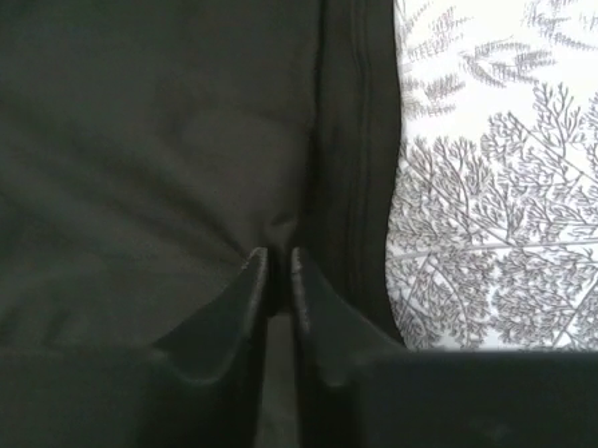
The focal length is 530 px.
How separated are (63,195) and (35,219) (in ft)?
0.074

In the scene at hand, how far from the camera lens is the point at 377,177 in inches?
7.15

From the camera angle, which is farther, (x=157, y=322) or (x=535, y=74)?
(x=157, y=322)

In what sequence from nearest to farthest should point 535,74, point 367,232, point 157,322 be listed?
point 535,74 < point 367,232 < point 157,322

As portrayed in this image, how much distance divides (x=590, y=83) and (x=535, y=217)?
0.044 m

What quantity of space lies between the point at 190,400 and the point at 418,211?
0.489 feet

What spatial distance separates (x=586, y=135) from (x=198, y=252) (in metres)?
0.141

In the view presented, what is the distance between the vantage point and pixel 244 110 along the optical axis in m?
0.188

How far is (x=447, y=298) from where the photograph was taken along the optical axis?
191mm

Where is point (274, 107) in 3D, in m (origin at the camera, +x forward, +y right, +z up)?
(0.184, -0.009, 0.041)

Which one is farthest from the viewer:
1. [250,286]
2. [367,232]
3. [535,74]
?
[367,232]

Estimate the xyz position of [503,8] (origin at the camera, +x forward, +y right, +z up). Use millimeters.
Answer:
(156, 62, 65)

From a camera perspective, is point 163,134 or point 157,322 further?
point 157,322

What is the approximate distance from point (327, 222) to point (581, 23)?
0.101m

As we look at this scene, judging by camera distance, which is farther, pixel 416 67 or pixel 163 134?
pixel 163 134

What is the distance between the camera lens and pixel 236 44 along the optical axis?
0.596 feet

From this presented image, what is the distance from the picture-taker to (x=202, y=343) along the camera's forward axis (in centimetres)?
8.4

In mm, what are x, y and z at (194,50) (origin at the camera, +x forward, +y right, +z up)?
(186, -38, 63)

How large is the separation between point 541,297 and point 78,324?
0.614 feet

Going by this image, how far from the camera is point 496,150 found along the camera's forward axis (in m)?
0.170

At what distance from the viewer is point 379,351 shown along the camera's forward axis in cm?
7.9

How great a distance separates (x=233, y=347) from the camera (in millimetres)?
82

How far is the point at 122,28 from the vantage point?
192 mm
